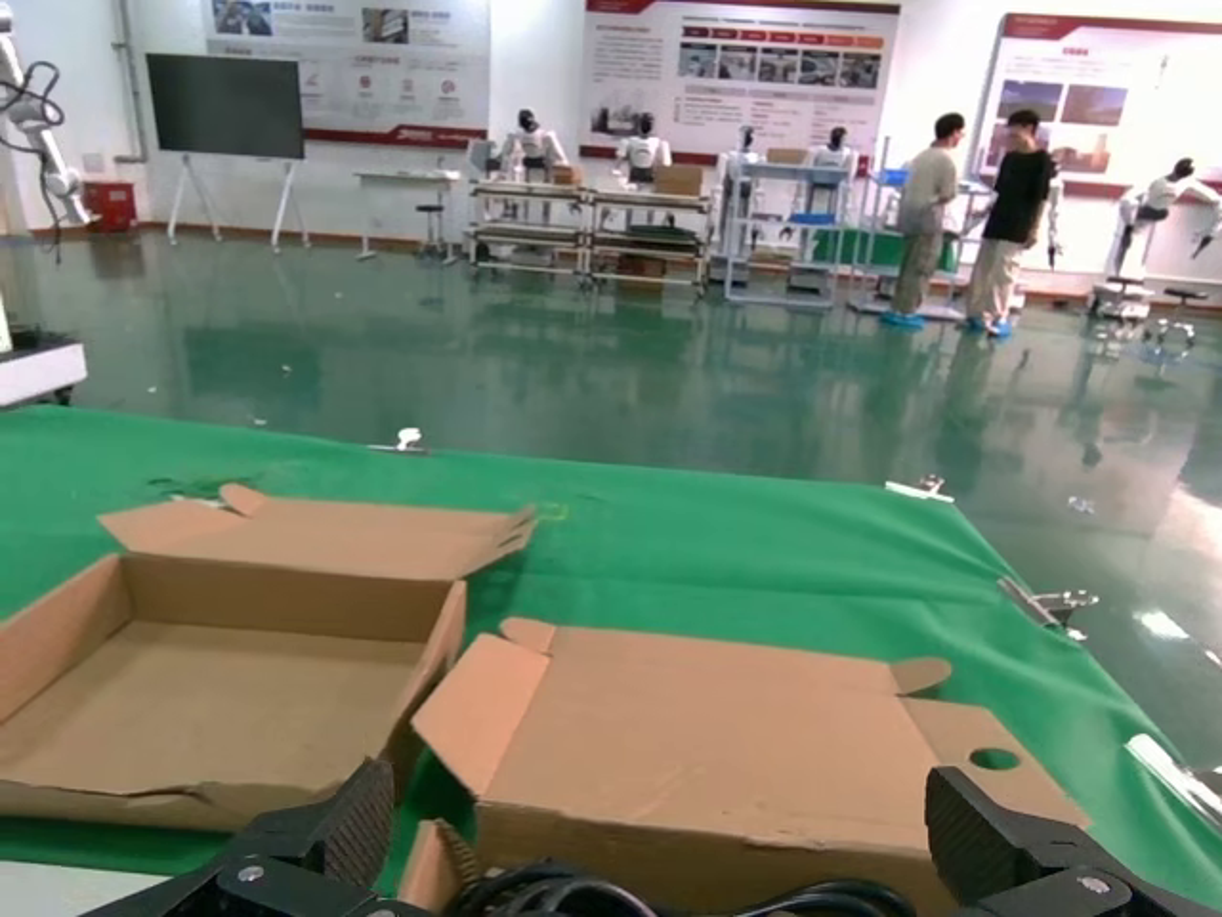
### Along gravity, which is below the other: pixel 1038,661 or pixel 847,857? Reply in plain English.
Of pixel 1038,661 and pixel 847,857, pixel 1038,661 is lower.

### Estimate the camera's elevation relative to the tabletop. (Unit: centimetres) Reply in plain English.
The camera is 31.1 cm above the tabletop.

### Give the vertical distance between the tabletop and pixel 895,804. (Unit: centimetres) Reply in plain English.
Pixel 895,804 is 3.5 cm above the tabletop.

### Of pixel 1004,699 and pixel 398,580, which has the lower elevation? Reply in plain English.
The one that's lower is pixel 1004,699.

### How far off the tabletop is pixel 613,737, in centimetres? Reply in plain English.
Pixel 613,737 is 3.1 cm above the tabletop.

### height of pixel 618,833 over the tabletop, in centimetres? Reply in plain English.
Pixel 618,833 is 4.3 cm above the tabletop.

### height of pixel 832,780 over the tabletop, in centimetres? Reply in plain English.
Pixel 832,780 is 3.2 cm above the tabletop.

